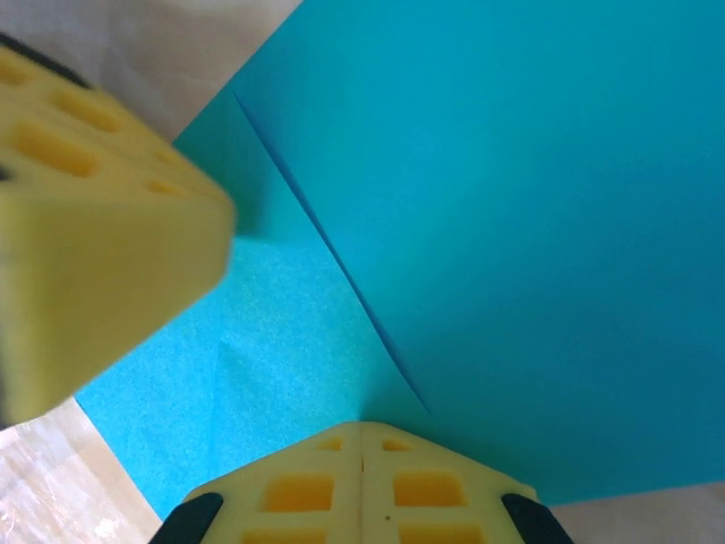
If you measured straight from the spot at (x=241, y=401) to the spot at (x=309, y=376) with a ruler, what would you get? Round it. Tell me briefly. -> Roughly 1 in.
If you measured straight from the spot at (x=284, y=108) to the spot at (x=351, y=224) with a ruler, what would you get? Round it. Tell me briefly. -> Roughly 1 in.
If you measured straight from the spot at (x=44, y=204) to the spot at (x=83, y=436) with a ruler, what would you get? Round it. Tell me briefly. -> Roughly 5 in.
Are the camera and the spot at (x=351, y=224) separated by more than 5.8 in? (Y/N) -> N.
I'd like the distance from the camera to the spot at (x=83, y=436). Round it. Tell me briefly. -> It's roughly 6 in from the lens.
Checking: how far is the spot at (x=284, y=108) from my camera right now? Round it. Tell me briefly. -> Close to 3 in.
